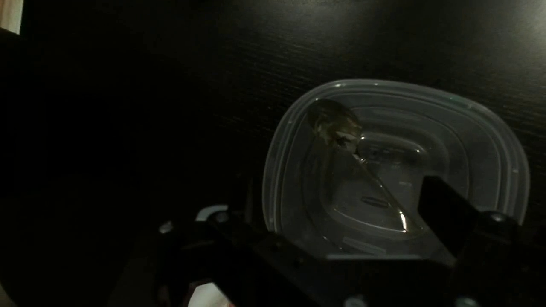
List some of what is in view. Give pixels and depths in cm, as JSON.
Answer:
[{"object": "spoon", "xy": [343, 135], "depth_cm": 23.2}]

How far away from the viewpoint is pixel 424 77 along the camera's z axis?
27.6 centimetres

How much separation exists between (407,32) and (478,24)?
0.05m

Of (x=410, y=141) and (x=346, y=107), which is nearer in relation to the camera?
(x=346, y=107)

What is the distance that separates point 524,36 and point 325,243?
0.24 metres

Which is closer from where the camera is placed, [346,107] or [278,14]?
[346,107]

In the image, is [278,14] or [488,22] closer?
[488,22]

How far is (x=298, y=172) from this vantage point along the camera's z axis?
27.8 cm

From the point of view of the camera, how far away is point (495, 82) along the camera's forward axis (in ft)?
0.85

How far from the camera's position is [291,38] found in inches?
12.38

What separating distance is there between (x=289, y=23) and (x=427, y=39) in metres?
0.13

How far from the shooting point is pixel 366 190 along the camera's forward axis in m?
0.30

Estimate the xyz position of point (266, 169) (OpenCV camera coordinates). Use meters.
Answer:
(-0.007, 0.012, 0.254)

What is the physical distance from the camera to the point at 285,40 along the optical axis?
1.039 ft

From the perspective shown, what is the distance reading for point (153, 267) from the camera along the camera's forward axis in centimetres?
8.9

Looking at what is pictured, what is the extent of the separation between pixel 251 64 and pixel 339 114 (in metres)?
0.14

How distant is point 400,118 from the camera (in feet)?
0.86

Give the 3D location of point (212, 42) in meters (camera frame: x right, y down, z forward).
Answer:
(-0.069, -0.124, 0.345)
